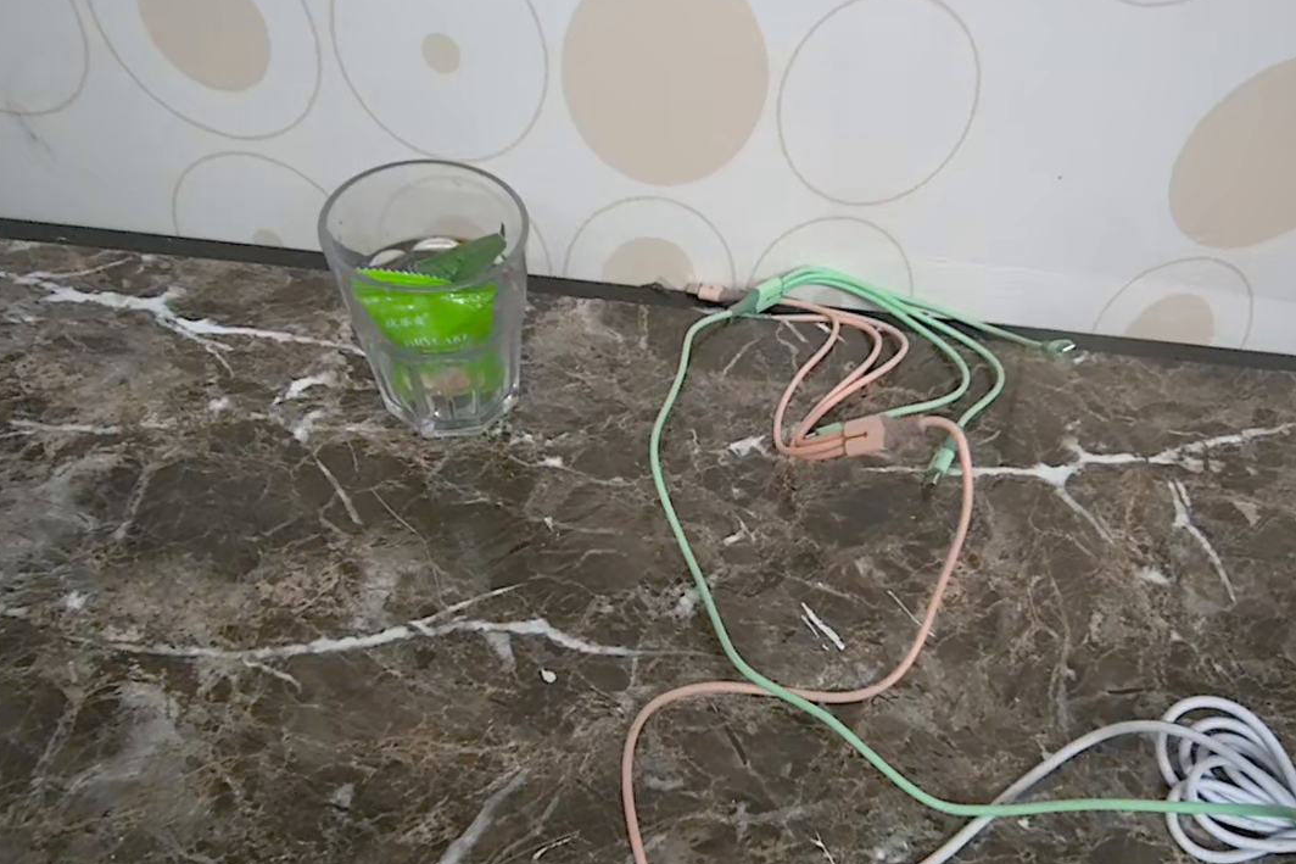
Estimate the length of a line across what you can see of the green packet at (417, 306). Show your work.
Physical size ≈ 5.3 cm
Endpoints: (373, 319), (496, 284)
Size in the image = √((496 - 373)² + (319 - 284)²) = 128 px
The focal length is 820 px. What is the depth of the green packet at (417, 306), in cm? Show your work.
Distance from the camera = focal length · physical size / size in the image = 820 · 5.3 / 128 = 34.0 cm
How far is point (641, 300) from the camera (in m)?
0.472
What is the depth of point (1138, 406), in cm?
46.3
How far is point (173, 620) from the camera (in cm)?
32.4
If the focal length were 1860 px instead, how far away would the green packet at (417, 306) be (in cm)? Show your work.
Distance from the camera = focal length · physical size / size in the image = 1860 · 5.3 / 128 = 77.0 cm
